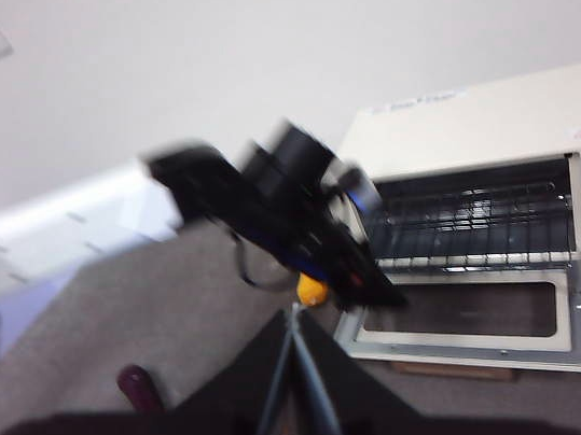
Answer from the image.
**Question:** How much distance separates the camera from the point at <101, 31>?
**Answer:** 41.7 in

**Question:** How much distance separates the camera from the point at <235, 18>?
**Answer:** 37.8 in

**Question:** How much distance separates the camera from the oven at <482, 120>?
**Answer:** 23.8 in

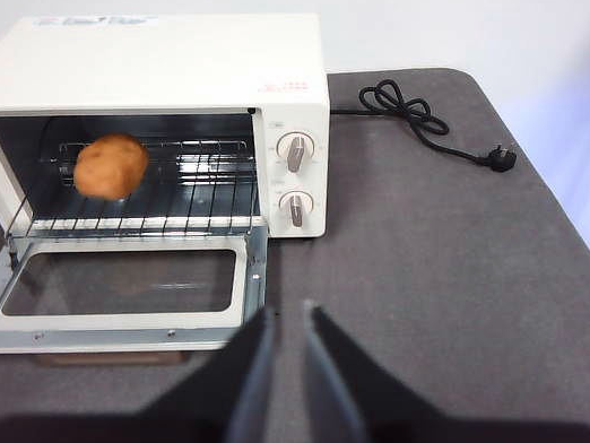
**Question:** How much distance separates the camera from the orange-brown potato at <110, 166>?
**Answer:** 20.1 in

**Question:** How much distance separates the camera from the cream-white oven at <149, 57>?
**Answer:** 20.7 in

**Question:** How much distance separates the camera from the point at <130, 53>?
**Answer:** 20.9 in

